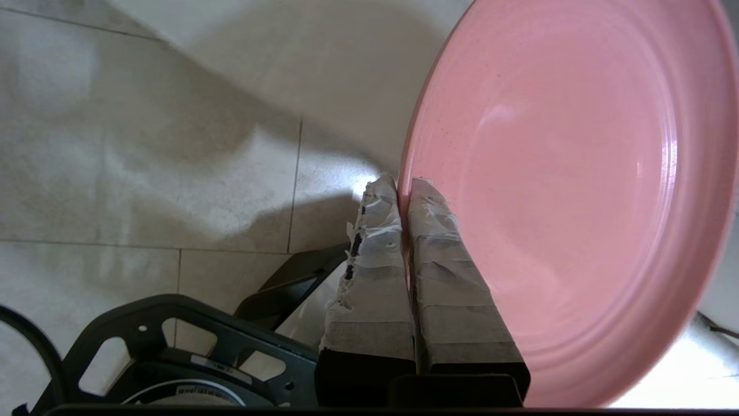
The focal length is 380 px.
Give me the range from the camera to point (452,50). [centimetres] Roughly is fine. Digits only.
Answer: 14
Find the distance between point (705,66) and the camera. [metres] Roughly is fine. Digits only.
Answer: 0.17
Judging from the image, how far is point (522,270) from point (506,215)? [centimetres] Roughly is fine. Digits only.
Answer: 3
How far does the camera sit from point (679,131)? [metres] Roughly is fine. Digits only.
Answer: 0.19
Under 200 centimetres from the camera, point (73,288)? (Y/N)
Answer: Y
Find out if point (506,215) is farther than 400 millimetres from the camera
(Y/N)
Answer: N
